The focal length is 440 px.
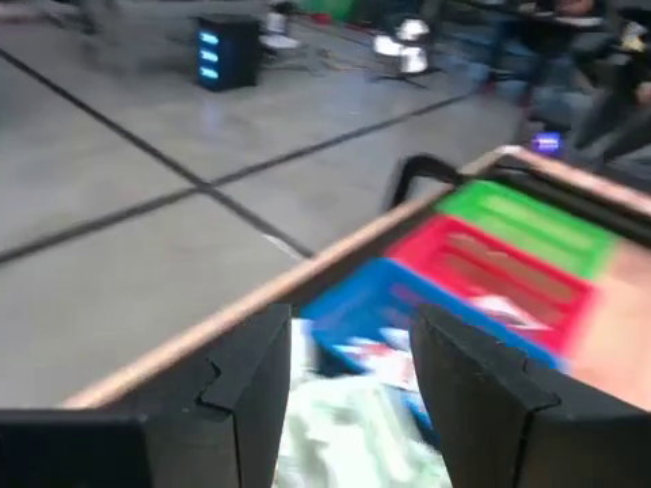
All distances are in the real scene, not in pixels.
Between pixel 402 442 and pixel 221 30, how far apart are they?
130.96 inches

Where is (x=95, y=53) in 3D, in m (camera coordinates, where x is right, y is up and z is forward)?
(-1.910, 1.583, 3.579)

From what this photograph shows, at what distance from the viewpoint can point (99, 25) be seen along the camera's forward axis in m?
3.822

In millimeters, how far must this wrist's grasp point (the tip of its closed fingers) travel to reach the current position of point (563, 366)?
248

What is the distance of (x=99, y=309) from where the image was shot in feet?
4.713

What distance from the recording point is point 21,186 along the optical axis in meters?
1.948

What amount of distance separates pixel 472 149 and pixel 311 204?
56.86 inches

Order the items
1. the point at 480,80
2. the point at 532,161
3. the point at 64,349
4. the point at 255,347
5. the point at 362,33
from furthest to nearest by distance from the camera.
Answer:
the point at 362,33 > the point at 480,80 > the point at 64,349 > the point at 532,161 > the point at 255,347

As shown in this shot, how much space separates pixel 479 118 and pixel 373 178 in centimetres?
156.2

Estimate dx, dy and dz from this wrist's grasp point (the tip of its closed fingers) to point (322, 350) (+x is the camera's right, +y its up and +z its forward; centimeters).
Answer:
(-0.9, -4.8, 17.3)

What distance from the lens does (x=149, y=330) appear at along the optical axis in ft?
4.594

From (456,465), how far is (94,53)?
4.314 metres

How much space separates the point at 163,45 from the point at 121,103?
57.47 inches

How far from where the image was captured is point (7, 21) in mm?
3950

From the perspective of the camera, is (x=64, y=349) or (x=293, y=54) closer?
(x=64, y=349)

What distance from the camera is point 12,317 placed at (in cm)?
135.9

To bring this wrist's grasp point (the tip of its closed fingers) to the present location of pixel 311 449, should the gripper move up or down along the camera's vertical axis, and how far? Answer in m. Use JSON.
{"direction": "down", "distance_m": 0.081}

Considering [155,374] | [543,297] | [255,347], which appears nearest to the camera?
[255,347]

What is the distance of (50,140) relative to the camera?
232.8cm

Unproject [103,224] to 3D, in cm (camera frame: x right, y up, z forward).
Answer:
(-93.1, 8.3, 181.2)

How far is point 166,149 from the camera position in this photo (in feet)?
7.955

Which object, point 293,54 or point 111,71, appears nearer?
point 111,71

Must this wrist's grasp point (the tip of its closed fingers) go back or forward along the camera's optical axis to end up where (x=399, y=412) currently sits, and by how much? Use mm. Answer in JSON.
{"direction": "forward", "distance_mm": 138}

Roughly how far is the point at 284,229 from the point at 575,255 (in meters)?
1.548

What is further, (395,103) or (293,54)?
(293,54)

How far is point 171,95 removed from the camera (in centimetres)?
310.6

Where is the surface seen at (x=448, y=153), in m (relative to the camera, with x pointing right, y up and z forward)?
(0.801, 0.591, 2.903)
